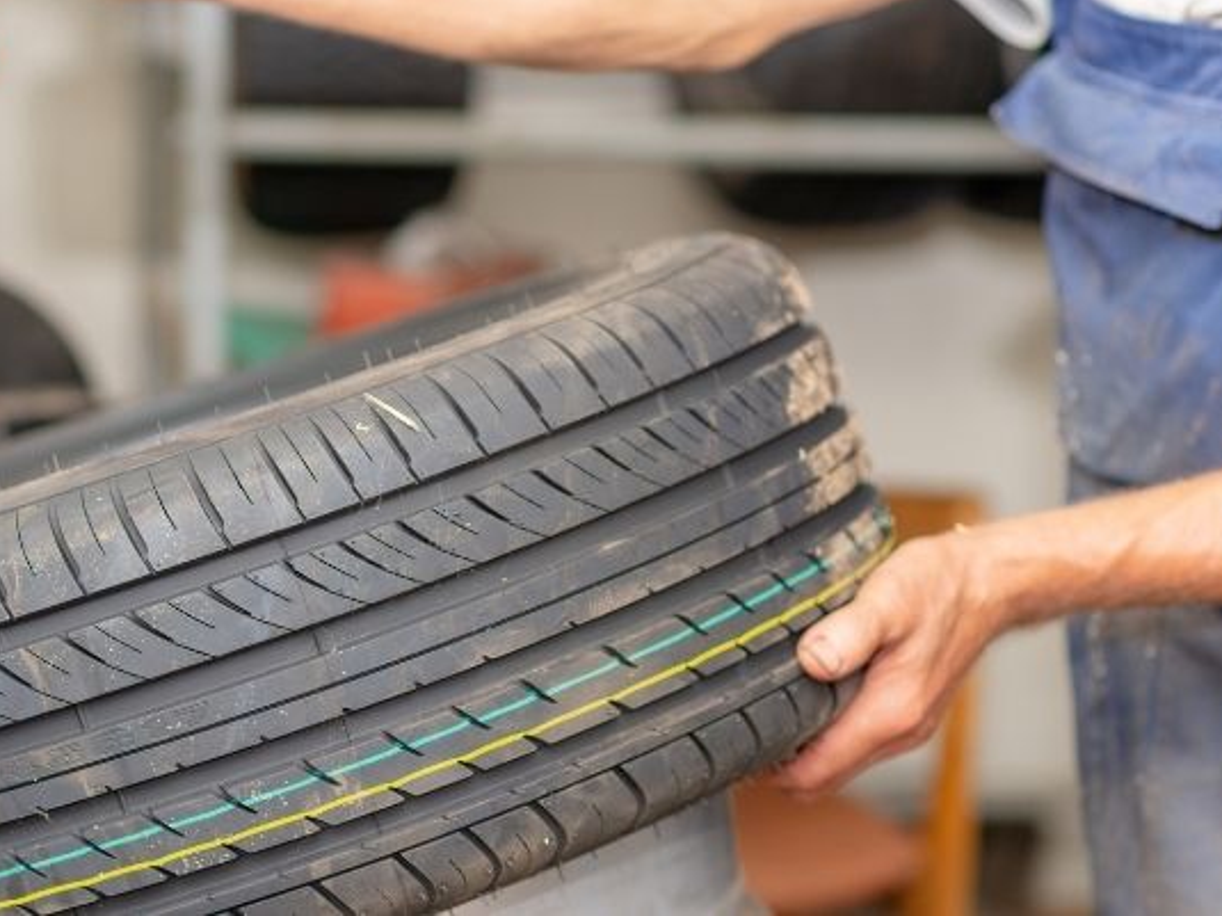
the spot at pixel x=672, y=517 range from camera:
5.5 feet
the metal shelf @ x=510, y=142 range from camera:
10.4 feet
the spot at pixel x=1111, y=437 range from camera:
6.6 feet
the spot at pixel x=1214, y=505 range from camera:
5.8 feet
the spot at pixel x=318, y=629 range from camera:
5.3 feet
